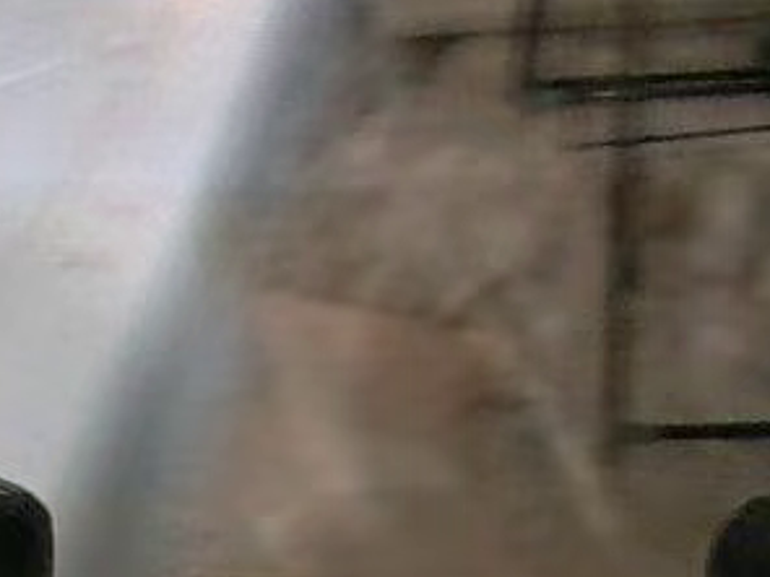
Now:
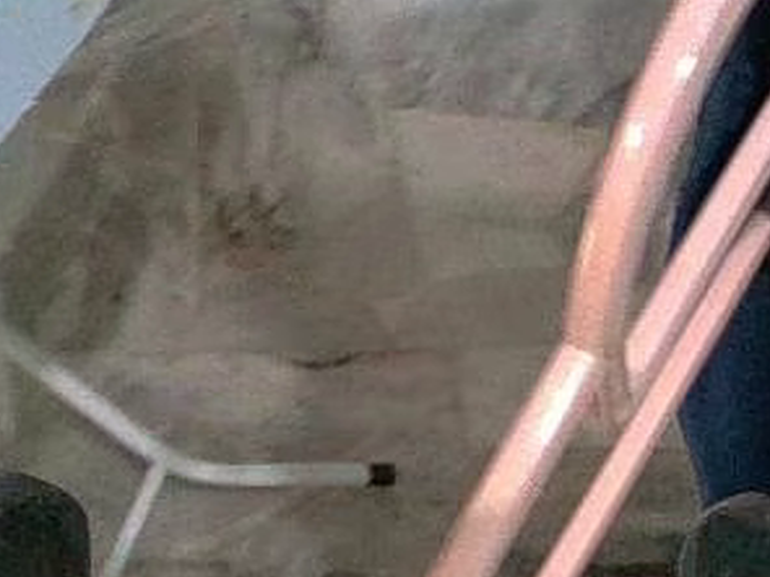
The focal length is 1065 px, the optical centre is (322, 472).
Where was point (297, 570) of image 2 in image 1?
out of view
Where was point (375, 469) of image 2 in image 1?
out of view
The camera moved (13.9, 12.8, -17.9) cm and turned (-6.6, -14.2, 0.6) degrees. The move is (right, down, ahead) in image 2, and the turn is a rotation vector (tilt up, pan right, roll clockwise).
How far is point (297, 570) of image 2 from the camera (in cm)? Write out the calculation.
In image 1: out of view, so can't triangulate
Depth by eye: about 108.8 cm
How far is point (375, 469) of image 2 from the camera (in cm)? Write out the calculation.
In image 1: out of view, so can't triangulate
Depth by eye: about 111.4 cm
